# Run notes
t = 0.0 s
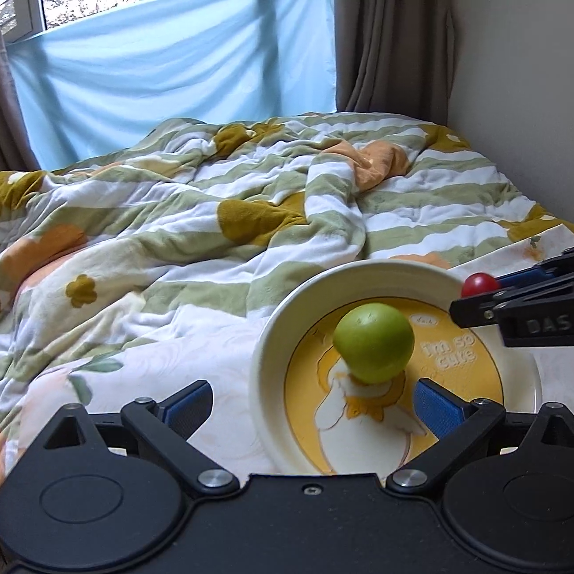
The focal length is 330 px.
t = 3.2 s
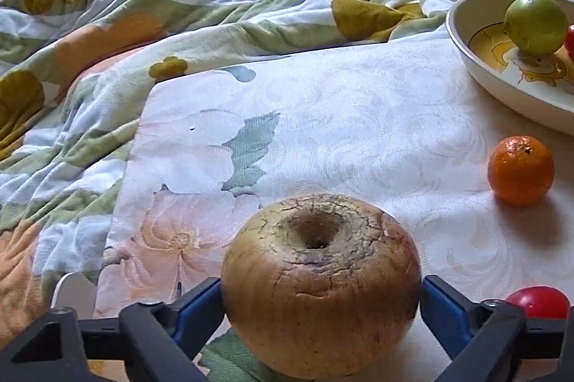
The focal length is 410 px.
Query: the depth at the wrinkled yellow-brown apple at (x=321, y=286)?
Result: 113 mm.
